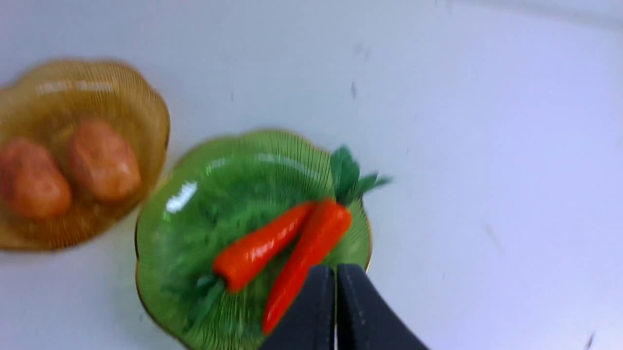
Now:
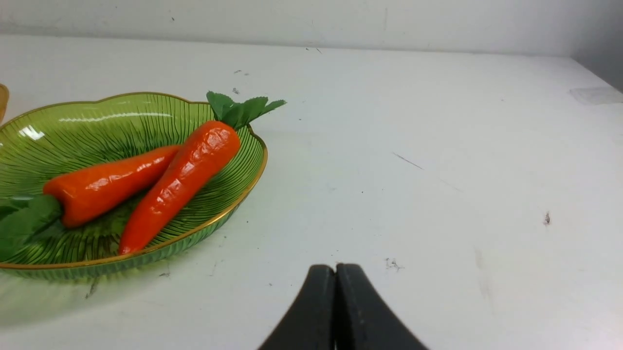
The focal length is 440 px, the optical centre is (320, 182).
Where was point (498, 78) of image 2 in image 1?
[607, 136]
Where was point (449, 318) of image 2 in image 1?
out of view
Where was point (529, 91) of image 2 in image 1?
out of view
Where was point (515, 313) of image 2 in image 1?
out of view
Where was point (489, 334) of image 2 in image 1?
out of view
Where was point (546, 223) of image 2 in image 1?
out of view
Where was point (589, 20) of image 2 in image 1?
out of view
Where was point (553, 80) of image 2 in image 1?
out of view
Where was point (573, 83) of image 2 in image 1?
out of view
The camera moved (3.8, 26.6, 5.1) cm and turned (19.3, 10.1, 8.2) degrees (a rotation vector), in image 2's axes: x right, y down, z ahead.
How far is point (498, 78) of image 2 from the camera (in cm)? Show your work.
Match in image 1: (607, 136)
Lens distortion: small
Without the rotation = (607, 136) rotated by (-19.3, -10.1, -8.2) degrees = (510, 251)
Shift in y = 251 - 78 = 173 px
Pixels from centre = 251 - 182 = 69 px
Depth = (focal length * move down - pixels from centre * move ahead) / shift = (440 * 26.6 - 69 * 5.1) / 173 = (11704 - 351.9) / 173 = 11352.1 / 173 = 65.6 cm
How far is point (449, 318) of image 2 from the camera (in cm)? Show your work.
Match in image 1: out of view, so can't triangulate
Estimated depth ~ 29.0 cm
